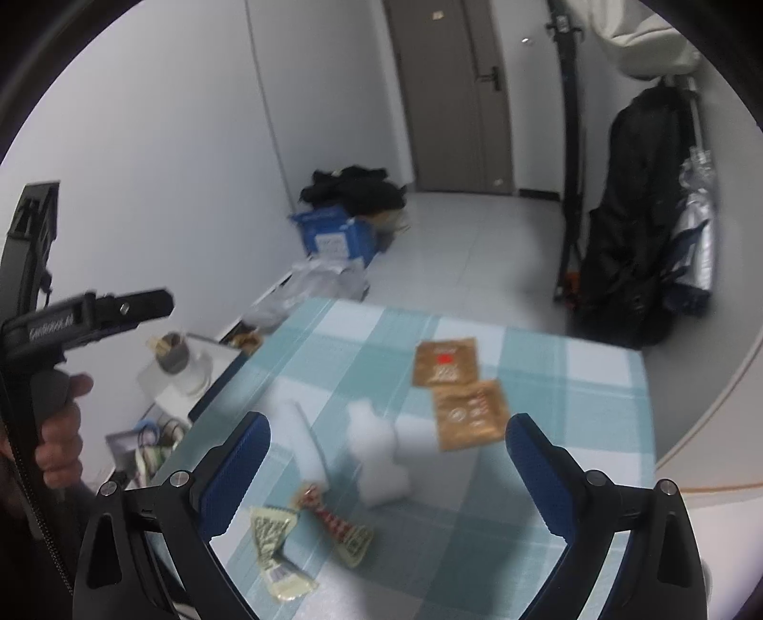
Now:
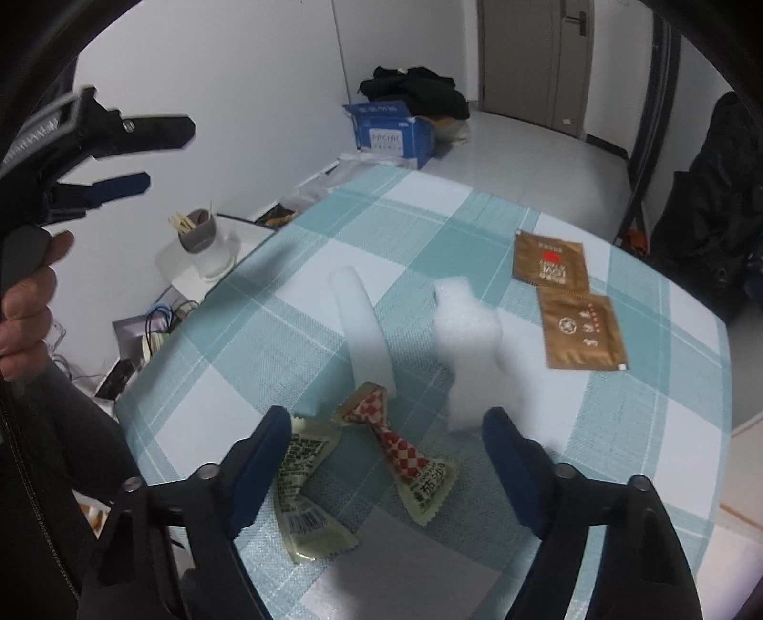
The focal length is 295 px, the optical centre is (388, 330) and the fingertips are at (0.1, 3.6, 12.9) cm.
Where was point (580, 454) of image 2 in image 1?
[474, 509]
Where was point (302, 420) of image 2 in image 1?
[271, 509]
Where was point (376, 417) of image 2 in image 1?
[314, 502]
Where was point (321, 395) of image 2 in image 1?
[282, 491]
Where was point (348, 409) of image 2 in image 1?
[298, 499]
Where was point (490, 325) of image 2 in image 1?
[386, 433]
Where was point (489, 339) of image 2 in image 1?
[385, 444]
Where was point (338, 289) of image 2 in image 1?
[284, 417]
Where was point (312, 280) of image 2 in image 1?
[265, 411]
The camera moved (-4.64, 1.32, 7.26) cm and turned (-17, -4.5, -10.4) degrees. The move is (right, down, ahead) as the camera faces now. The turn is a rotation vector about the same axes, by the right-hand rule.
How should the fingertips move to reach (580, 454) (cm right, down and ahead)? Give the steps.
In image 1: (474, 509)
Lens distortion: too large to triangulate
Estimated depth: about 12.0 cm
Right of the camera: about 10.0 cm
Down from the camera: about 6.5 cm
Offset = (right, down, depth) - fingertips = (10.0, 6.5, 12.0) - (0.1, 3.6, 12.9) = (9.9, 2.9, -0.9) cm
Would the fingertips close on that exact spot? no
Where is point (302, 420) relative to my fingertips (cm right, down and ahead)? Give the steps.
In image 1: (271, 509)
Lens distortion: too large to triangulate
Estimated depth: about 13.5 cm
Right of the camera: about -4.2 cm
Down from the camera: about 4.4 cm
Offset = (right, down, depth) - fingertips = (-4.2, 4.4, 13.5) - (0.1, 3.6, 12.9) = (-4.3, 0.8, 0.6) cm
Would the fingertips close on that exact spot? maybe
